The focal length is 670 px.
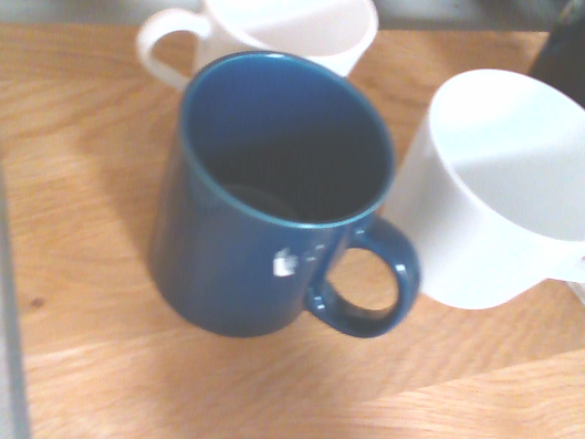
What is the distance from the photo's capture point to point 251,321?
1.007 feet

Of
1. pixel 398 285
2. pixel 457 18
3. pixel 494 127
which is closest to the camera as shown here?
pixel 398 285

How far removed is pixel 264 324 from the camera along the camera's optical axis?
0.31 m

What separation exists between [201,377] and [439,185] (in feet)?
0.46

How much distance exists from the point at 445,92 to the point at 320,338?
13.8cm

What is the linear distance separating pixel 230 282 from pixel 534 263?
14.7 cm

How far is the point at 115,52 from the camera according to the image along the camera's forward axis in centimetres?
39.7

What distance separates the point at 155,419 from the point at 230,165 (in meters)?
0.12

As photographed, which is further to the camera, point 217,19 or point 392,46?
point 392,46

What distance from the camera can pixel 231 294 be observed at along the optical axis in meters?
0.29

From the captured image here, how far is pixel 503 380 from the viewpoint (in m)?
0.35

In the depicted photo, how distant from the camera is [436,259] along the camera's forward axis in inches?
13.50

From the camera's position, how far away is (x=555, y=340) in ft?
1.25

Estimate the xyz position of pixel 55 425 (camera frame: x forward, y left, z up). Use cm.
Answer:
(27.4, 9.6, -8.4)

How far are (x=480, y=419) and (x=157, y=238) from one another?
183 millimetres

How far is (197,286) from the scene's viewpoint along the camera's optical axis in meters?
0.29

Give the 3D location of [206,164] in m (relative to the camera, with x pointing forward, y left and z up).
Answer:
(0.319, 0.041, 0.026)

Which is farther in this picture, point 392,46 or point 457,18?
point 457,18

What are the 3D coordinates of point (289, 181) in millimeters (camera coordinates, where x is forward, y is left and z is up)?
(339, 2, 19)

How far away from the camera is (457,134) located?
0.38 m

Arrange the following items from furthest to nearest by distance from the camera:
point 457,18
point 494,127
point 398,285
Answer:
1. point 457,18
2. point 494,127
3. point 398,285

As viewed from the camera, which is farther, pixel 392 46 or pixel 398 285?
pixel 392 46

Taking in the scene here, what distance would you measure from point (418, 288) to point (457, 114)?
0.426 feet
